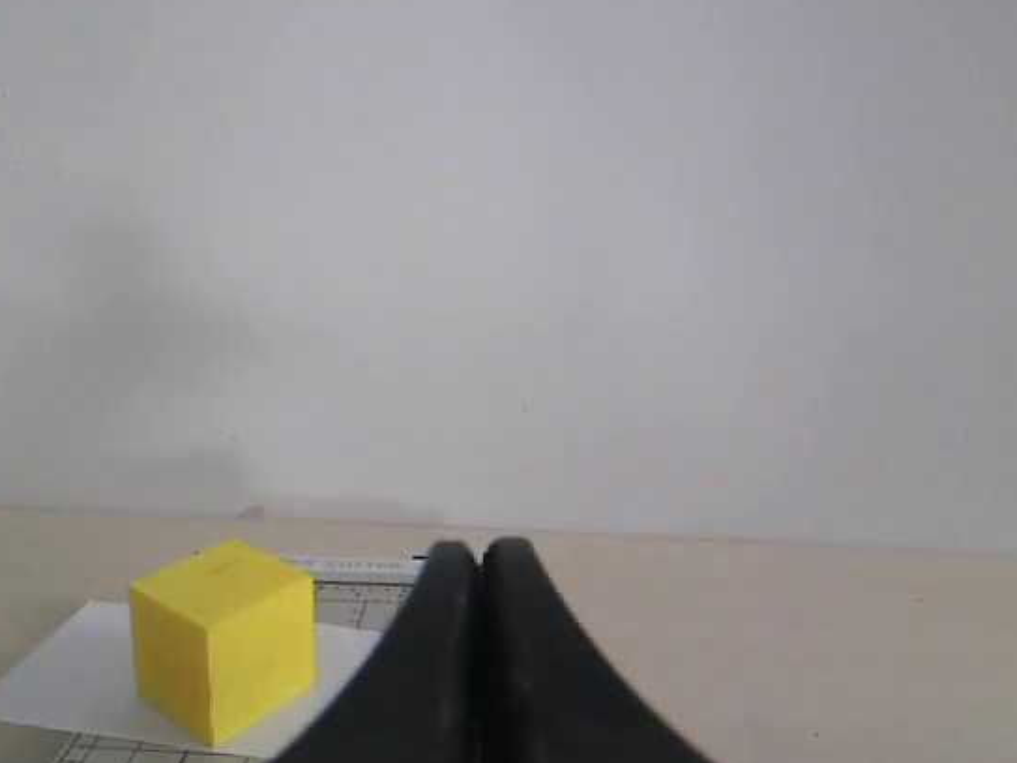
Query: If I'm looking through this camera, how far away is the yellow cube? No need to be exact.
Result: 41 cm.
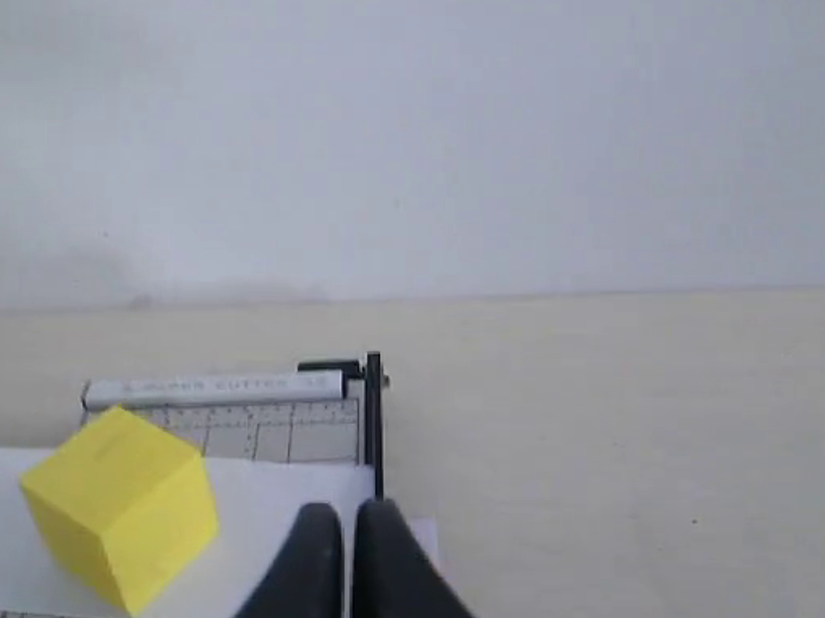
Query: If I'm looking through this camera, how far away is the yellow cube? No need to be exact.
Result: 36 cm.
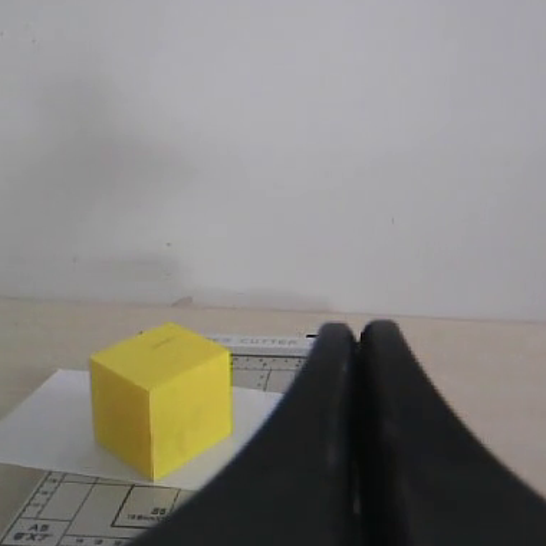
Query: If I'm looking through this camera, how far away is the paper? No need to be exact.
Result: 46 cm.
